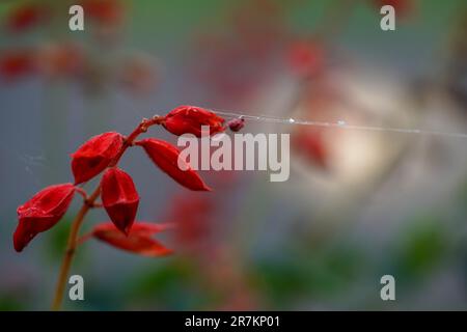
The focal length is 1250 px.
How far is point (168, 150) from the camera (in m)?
0.288
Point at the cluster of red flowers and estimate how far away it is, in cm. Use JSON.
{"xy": [119, 183], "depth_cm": 28.4}
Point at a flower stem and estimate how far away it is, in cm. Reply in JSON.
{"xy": [83, 214], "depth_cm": 29.7}
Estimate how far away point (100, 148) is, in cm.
28.1
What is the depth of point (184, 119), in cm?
28.4
